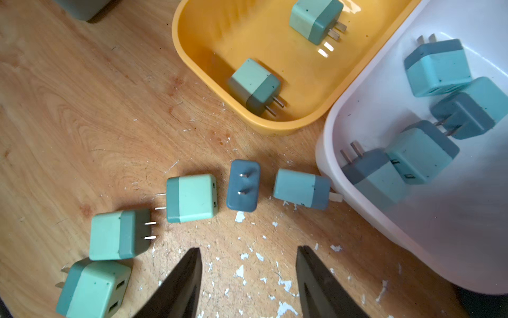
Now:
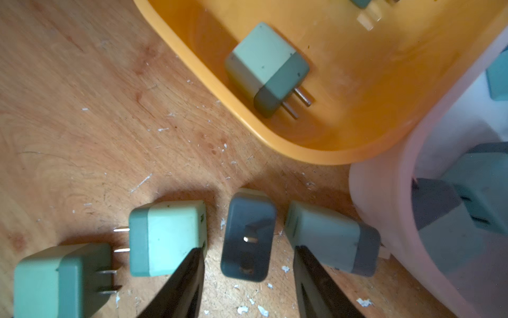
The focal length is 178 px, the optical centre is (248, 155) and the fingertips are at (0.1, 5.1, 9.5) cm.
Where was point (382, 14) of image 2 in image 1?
[333, 47]
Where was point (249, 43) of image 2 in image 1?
[242, 70]
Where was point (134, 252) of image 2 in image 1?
[169, 205]
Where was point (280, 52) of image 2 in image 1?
[261, 74]
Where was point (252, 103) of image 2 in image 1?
[244, 105]
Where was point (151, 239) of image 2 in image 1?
[180, 196]
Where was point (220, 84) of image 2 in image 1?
[225, 92]
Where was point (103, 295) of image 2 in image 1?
[147, 240]
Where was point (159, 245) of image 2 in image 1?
[186, 199]
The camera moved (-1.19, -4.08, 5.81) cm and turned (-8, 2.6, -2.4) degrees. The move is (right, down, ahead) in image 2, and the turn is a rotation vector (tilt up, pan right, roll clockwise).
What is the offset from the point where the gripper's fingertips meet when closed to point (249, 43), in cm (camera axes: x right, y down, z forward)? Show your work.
In image 1: (242, 70)
Lens distortion: small
With the camera's turn undone = (242, 70) rotated by (8, -2.6, 2.4) degrees = (237, 36)
Disparity in x = 237 - 249 = -12 px
Pixels from centre = 237 - 248 = -11 px
Depth = (focal length × move right - pixels from centre × move ahead) / disparity = (178 × (-1.19) - (-11) × 5.81) / (-12) = (-211.82 - (-63.91)) / (-12) = -147.91 / (-12) = 12.3 cm
Right of the camera ≈ 0.1 cm
Down from the camera ≈ -7.2 cm
Offset = (right, down, depth) - fingertips = (0.1, -7.2, 12.3) - (0.1, 5.1, 9.5) = (0.0, -12.3, 2.8) cm
If I closed now, would that point be between the fingertips? no
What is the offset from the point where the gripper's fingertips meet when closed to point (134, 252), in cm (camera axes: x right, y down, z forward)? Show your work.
In image 1: (169, 205)
Lens distortion: small
With the camera's turn undone = (169, 205) rotated by (8, -2.6, 2.4) degrees = (160, 176)
Disparity in y = 176 - 252 = -76 px
Pixels from centre = 176 - 155 = 21 px
Depth = (focal length × move down - pixels from centre × move ahead) / disparity = (178 × (-4.08) - 21 × 5.81) / (-76) = (-726.24 - 122.01) / (-76) = -848.25 / (-76) = 11.2 cm
Right of the camera ≈ -7.2 cm
Down from the camera ≈ 5.7 cm
Offset = (right, down, depth) - fingertips = (-7.2, 5.7, 11.2) - (0.1, 5.1, 9.5) = (-7.3, 0.6, 1.7) cm
If I closed now, would that point be between the fingertips? no
